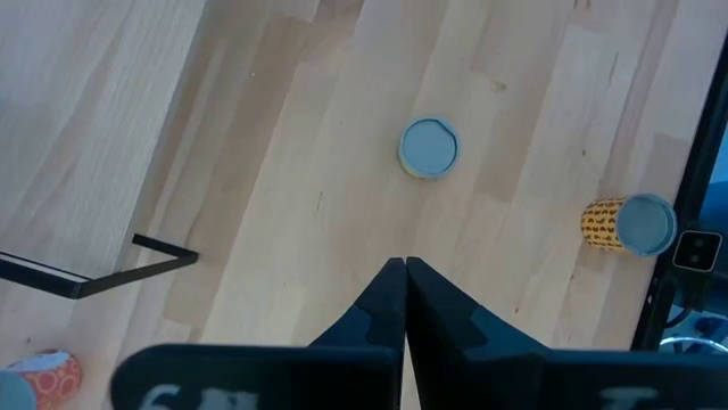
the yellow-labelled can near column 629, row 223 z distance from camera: 0.377m
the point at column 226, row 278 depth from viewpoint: 0.410m
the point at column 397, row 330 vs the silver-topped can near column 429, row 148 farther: the silver-topped can near column 429, row 148
